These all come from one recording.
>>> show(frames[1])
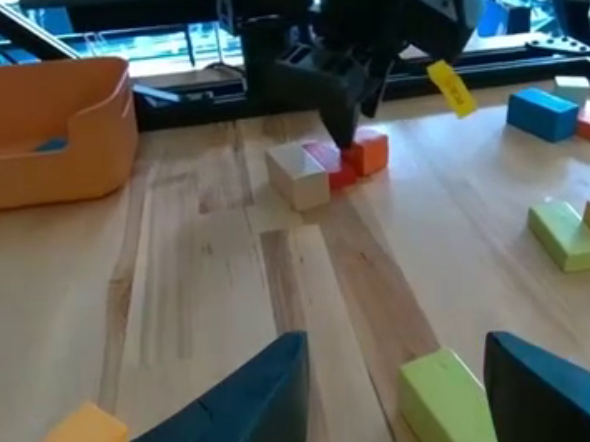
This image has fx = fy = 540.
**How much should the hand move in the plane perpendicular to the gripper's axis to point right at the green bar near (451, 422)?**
0.030 metres to the right and 0.087 metres down

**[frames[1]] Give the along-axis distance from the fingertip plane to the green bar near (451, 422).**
around 0.091 metres

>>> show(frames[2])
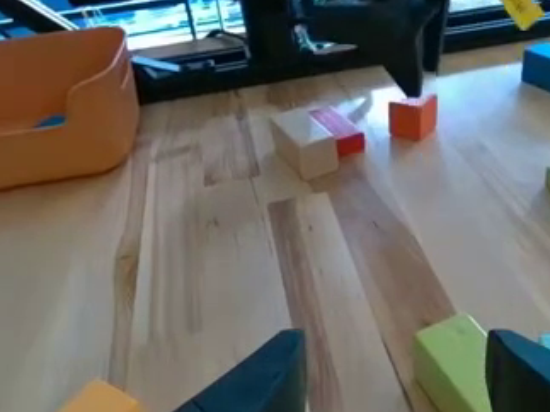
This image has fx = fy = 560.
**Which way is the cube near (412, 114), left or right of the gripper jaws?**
right

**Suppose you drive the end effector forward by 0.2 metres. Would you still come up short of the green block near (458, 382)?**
no

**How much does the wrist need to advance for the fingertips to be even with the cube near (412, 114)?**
around 0.350 metres

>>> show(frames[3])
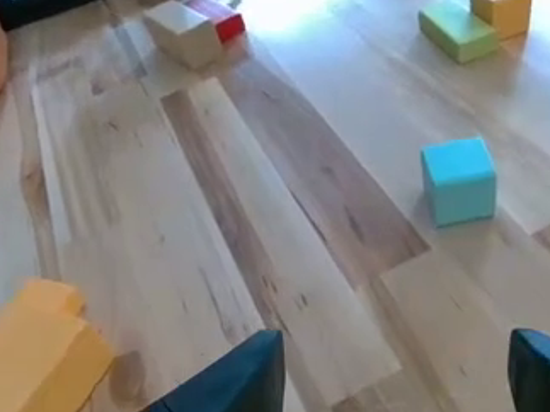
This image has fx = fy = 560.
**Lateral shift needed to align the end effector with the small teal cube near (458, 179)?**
0.039 metres to the right

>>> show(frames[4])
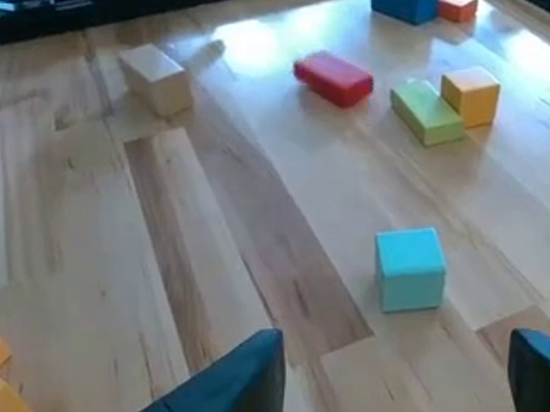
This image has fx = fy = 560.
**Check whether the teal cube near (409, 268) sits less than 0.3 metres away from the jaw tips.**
yes

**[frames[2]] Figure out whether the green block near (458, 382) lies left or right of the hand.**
right

